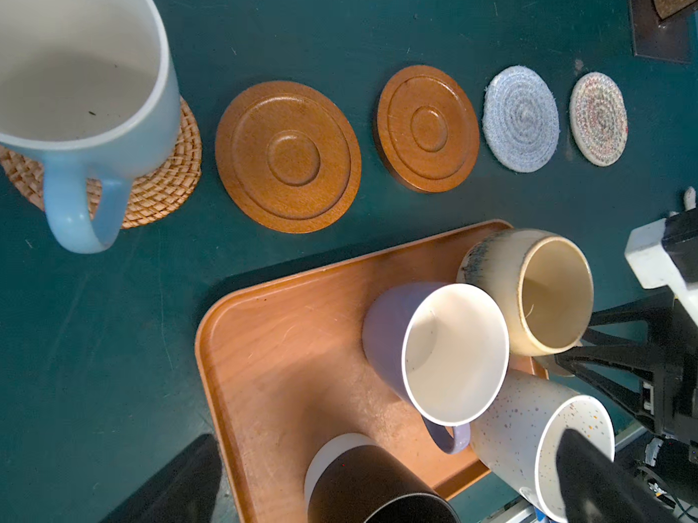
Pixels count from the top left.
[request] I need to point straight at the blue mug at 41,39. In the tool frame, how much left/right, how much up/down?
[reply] Shift 16.1 centimetres to the left and 9.3 centimetres up.
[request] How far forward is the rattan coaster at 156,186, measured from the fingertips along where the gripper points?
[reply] Approximately 15.1 centimetres.
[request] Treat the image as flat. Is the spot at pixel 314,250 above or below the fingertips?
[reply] The spot at pixel 314,250 appears above the fingertips in the image.
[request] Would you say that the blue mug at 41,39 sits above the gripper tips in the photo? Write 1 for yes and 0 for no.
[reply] 1.
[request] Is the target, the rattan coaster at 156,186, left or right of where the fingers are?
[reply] left
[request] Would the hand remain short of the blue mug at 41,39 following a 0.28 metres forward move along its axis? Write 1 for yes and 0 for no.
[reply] 0
